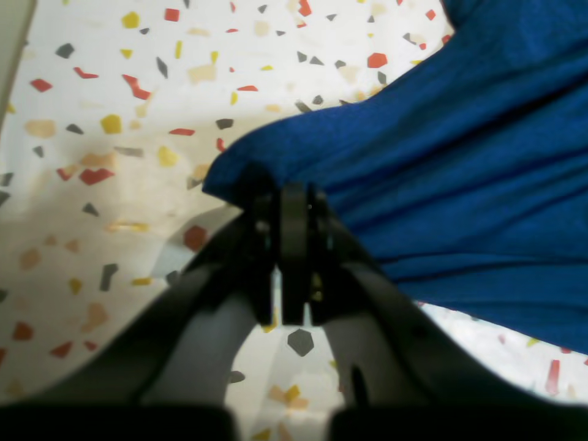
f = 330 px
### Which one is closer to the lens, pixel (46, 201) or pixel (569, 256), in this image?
Comparing how far pixel (46, 201) and pixel (569, 256) are from the camera, the nearer is pixel (46, 201).

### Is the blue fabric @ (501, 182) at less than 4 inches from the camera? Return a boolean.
false

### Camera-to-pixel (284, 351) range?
Pixel (284, 351) appears at a camera distance of 7.3 inches.

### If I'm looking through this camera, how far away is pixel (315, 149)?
Pixel (315, 149) is at a depth of 7.2 inches.

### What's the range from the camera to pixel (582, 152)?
The distance between the camera and pixel (582, 152) comes out to 8.7 inches.

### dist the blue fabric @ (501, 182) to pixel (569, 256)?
The 3D distance between the blue fabric @ (501, 182) and pixel (569, 256) comes to 2.6 inches.

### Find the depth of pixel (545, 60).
Pixel (545, 60) lies at roughly 8.9 inches from the camera.

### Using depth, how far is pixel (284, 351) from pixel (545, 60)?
Going straight from pixel (284, 351) to pixel (545, 60) covers 10.0 inches.

